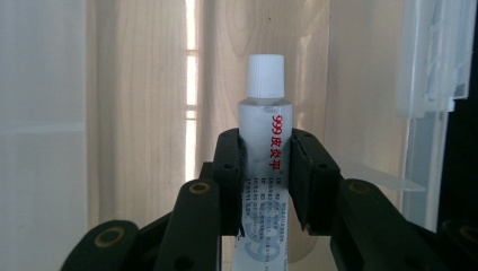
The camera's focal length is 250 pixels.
The camera is separated from the cap seen at (266, 72) by 9 centimetres.
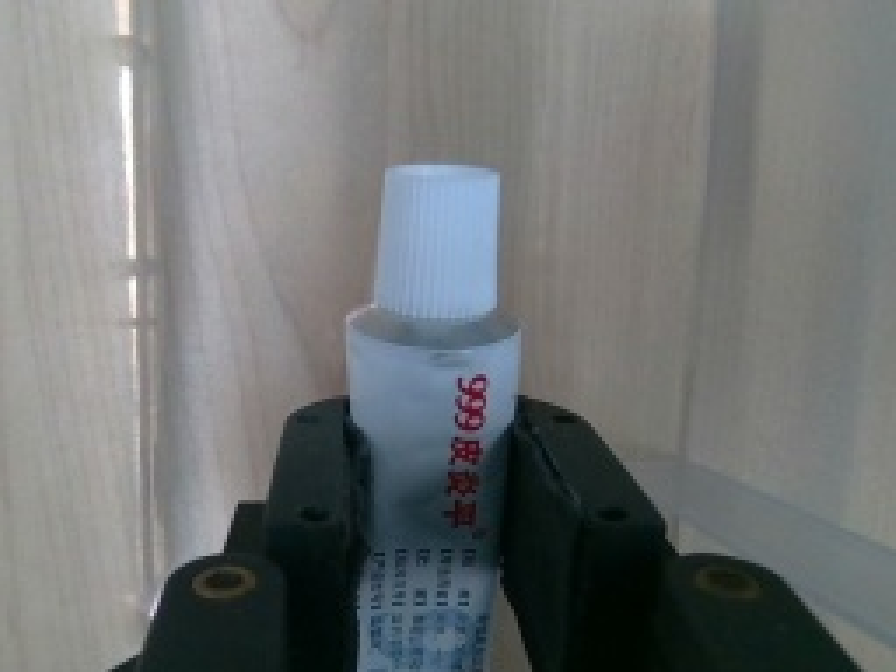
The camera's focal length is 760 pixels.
The camera is separated from the ribbed white cap seen at (439, 239) by 9 centimetres.
